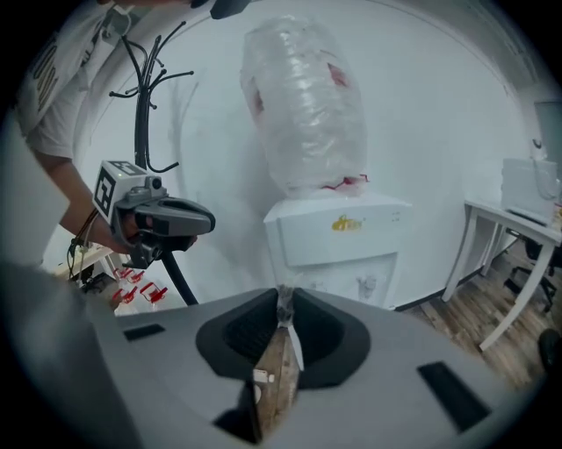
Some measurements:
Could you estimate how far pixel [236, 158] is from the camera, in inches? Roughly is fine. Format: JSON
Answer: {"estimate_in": 19}
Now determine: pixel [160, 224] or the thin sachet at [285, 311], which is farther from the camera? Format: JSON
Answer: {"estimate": "pixel [160, 224]"}
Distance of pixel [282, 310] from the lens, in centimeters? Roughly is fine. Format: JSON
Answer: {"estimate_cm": 10}
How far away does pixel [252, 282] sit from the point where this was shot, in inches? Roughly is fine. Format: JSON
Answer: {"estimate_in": 27}
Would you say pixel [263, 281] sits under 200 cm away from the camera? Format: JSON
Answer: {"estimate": true}
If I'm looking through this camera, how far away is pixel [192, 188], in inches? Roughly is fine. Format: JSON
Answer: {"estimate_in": 22}
